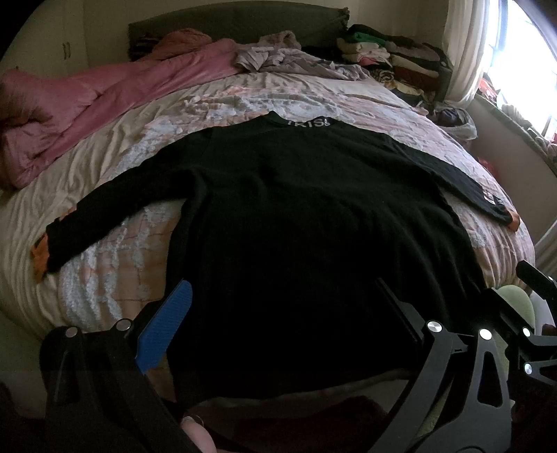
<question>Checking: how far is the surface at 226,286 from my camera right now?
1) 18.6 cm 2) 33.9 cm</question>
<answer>1)</answer>
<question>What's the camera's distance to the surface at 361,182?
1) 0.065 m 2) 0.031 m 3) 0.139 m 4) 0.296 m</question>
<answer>4)</answer>
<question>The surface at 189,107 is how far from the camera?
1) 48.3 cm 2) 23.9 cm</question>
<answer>1)</answer>
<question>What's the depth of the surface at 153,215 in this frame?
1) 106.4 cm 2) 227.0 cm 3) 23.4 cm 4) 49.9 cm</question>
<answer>3)</answer>
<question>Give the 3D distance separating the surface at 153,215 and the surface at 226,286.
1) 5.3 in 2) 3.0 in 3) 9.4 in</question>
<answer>1)</answer>
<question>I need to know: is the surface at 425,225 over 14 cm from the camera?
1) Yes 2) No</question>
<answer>1)</answer>
